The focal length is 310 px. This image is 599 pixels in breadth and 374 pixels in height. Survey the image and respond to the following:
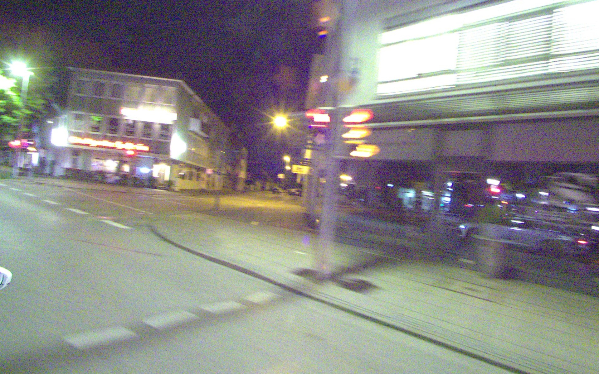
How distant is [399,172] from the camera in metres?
14.1

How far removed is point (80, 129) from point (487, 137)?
110 feet

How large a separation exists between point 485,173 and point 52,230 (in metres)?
10.3

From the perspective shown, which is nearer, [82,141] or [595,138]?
[595,138]

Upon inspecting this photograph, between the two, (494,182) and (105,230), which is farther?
(494,182)

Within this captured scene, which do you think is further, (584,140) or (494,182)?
(494,182)

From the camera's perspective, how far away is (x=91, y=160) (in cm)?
3127

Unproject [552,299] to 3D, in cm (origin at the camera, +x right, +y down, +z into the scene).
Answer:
(456, 182, 557)

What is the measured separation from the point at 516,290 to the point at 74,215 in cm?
1228

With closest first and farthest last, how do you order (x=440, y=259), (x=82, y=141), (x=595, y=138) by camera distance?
1. (x=595, y=138)
2. (x=440, y=259)
3. (x=82, y=141)

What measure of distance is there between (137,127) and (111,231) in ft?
80.6

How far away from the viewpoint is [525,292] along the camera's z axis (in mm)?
5858

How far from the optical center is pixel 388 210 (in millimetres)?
12656

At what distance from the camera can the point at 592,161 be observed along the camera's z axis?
6122 mm

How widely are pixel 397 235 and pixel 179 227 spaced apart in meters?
6.45

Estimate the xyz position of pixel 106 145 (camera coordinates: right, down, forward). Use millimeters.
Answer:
(-18249, -4548, 28951)

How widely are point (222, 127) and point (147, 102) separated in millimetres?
19398

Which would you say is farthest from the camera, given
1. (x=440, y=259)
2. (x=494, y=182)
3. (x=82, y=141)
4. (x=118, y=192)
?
(x=82, y=141)

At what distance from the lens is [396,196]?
1332 centimetres

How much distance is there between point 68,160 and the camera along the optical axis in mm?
34281

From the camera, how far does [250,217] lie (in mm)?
14590

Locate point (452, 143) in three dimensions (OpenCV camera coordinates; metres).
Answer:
(3.81, -1.25, 7.73)

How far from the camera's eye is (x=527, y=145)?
22.3ft
